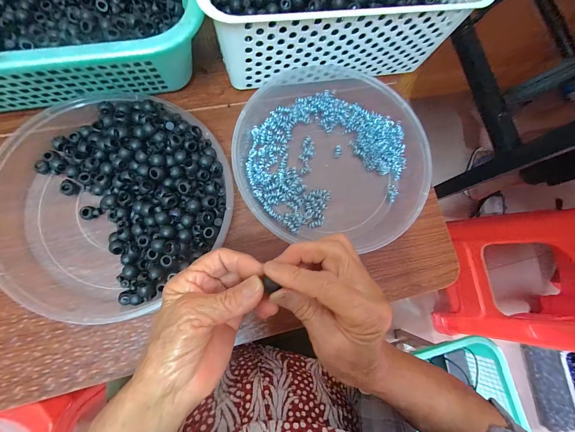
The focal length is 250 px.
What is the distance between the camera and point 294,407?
0.888ft

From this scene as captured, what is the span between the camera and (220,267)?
0.210 m

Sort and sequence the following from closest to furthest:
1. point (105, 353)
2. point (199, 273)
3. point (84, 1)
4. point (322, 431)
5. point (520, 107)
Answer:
point (199, 273), point (322, 431), point (105, 353), point (84, 1), point (520, 107)

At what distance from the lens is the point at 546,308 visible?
95.0 cm

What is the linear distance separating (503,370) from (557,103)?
532 millimetres

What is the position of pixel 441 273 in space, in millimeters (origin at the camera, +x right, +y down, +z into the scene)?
(192, 72, 318)

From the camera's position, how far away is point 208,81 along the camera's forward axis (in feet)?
1.114

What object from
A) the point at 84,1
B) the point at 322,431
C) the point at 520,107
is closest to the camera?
the point at 322,431

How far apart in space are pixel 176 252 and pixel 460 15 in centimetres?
40.3

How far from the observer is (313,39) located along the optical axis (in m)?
0.272

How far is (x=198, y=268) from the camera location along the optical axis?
0.679 ft

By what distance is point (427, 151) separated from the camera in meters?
0.304

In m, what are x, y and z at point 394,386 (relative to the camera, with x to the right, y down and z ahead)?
(0.089, 0.141, 0.211)

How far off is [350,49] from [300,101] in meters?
0.081

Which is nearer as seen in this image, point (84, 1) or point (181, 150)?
point (181, 150)

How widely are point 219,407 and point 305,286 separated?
19.4 cm

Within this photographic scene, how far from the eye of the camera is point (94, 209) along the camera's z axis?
0.275 metres

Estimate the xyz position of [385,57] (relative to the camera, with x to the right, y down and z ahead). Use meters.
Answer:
(0.126, -0.204, 0.328)

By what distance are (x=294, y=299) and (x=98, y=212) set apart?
0.784ft

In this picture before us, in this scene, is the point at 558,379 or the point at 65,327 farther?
the point at 558,379

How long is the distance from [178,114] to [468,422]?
0.421 meters

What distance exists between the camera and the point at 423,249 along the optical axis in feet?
1.049
